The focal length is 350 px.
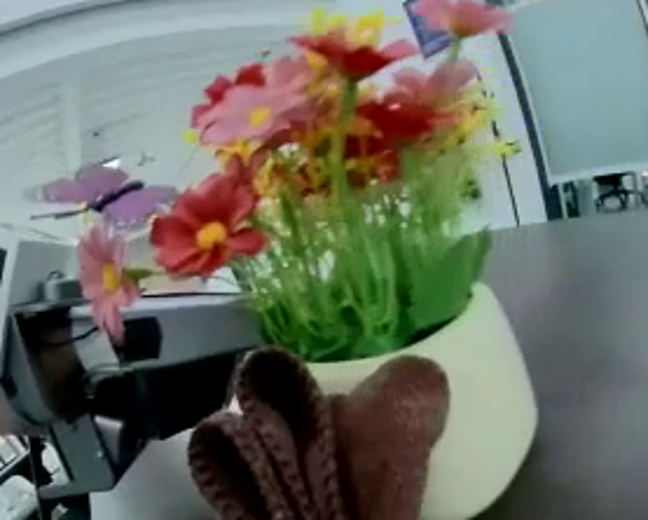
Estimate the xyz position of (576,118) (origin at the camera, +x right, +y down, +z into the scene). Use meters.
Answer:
(1.560, -1.020, 2.027)

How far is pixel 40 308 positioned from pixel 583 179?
2803mm

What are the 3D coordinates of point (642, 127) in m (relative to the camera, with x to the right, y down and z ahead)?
(1.817, -0.940, 1.705)

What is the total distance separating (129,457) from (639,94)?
2.698 meters

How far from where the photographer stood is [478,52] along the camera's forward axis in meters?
2.112

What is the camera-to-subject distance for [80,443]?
157 mm

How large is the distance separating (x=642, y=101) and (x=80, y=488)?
107.44 inches

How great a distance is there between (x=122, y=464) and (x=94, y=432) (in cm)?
2.6

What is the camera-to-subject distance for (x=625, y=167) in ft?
6.074

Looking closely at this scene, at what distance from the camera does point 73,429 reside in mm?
156

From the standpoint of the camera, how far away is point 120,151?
373.1cm

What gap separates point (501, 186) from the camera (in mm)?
2242

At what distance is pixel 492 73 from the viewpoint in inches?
82.64

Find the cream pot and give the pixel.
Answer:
[501,392]

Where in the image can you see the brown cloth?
(331,479)

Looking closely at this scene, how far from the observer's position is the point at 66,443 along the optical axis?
0.513ft
